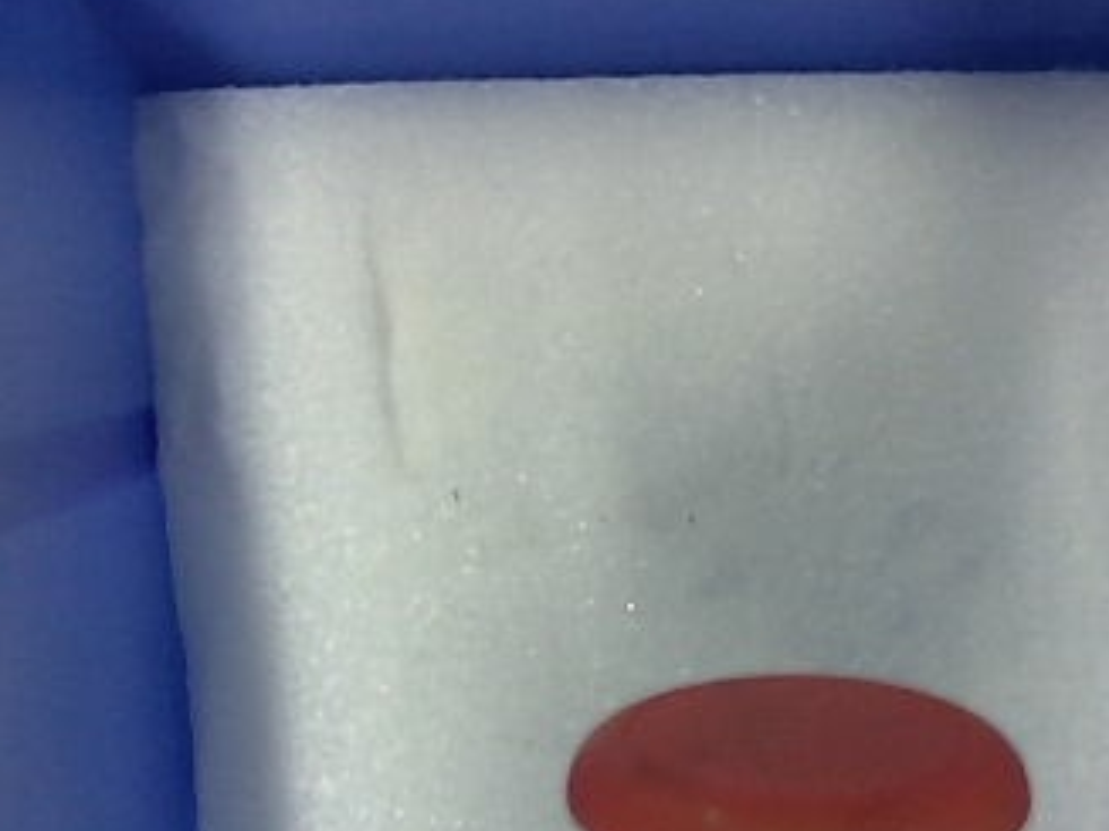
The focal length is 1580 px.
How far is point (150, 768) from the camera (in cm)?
26.6
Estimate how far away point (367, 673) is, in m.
0.28
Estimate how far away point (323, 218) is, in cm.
26.5
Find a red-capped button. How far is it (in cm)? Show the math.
Location: (808, 802)
Endpoints: (571, 802), (1029, 802)
Size in pixels = 1029 - 571 = 458 px
Actual size ≈ 4.1 cm
Distance from the camera = focal length * actual size / size in pixels = 1580 * 4.1 / 458 = 14.1 cm
